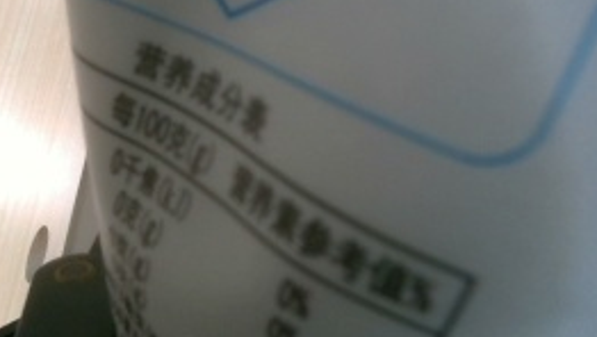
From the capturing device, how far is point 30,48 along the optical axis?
0.299 meters

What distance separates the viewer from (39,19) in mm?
304

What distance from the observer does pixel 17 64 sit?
0.283 meters

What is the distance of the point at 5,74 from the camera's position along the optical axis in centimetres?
26.8

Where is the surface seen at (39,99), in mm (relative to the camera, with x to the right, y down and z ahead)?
(-184, -49, 329)

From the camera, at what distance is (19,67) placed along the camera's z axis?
0.286 meters

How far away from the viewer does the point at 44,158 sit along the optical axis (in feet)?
1.186

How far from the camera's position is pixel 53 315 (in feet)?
0.238

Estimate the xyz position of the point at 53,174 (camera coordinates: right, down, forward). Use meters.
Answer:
(-0.204, 0.005, 0.389)

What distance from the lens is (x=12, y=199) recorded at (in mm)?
311

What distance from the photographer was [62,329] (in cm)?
7.0

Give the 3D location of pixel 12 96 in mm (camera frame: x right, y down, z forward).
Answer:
(-177, -44, 283)
